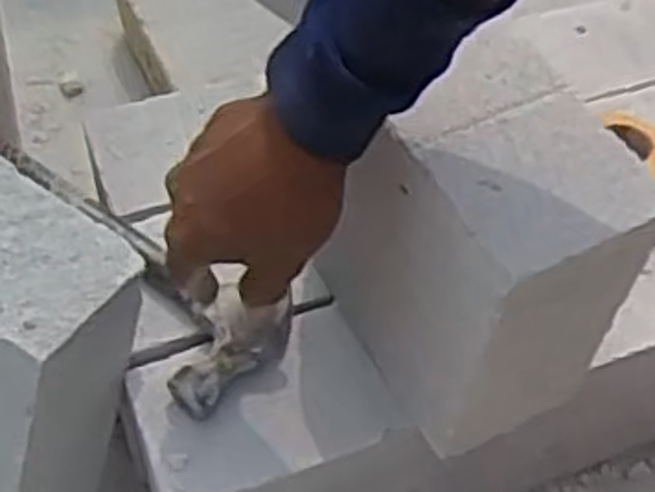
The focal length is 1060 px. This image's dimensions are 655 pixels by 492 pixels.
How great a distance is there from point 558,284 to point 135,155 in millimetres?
350

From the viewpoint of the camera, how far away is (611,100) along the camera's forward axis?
0.787m

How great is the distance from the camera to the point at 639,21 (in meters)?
0.841

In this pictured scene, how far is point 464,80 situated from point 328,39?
0.131 meters

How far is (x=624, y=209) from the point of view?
0.484 meters

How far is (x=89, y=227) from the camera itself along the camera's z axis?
1.988 feet

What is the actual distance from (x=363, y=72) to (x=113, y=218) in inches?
12.19

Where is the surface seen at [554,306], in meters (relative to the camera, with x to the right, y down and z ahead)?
(0.109, 0.029, 0.507)

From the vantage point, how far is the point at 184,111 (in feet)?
2.480

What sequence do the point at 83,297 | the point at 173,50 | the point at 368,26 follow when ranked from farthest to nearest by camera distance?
the point at 173,50
the point at 83,297
the point at 368,26

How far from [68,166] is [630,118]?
50.1cm

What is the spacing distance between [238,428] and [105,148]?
22.4cm

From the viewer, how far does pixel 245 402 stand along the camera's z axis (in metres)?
0.634

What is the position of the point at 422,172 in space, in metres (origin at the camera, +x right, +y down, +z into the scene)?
(0.045, -0.035, 0.495)

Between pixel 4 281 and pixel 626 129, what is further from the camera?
pixel 626 129

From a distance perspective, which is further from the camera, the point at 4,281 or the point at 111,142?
the point at 111,142

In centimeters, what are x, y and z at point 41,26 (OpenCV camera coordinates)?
(-28.2, -21.6, 103.7)

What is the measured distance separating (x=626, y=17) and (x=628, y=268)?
0.394 meters

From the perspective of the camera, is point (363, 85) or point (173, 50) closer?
point (363, 85)

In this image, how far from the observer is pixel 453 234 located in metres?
0.487

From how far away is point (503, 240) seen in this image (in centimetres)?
47.0

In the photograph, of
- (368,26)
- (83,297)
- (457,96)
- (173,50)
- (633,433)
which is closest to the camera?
(368,26)

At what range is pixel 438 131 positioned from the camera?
1.655 ft
